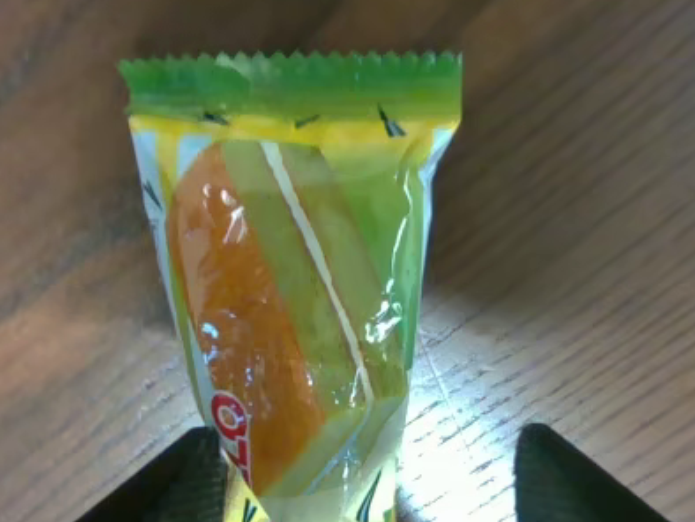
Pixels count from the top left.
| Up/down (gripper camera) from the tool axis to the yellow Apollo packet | Up |
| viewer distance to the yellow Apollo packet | 8.1 cm |
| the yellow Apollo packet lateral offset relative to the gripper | Left: 1.0 cm |
